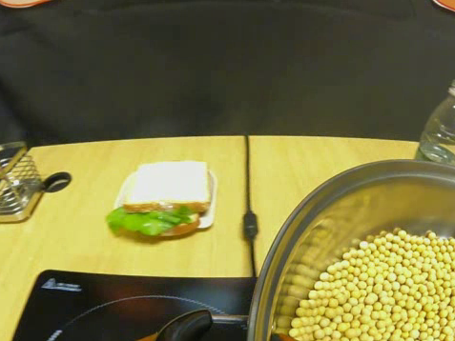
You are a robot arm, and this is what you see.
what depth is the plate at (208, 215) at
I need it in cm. 39 cm.
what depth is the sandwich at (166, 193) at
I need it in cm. 38 cm.
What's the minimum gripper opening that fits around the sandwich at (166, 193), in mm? 115 mm.
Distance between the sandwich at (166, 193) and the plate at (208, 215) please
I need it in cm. 6 cm.
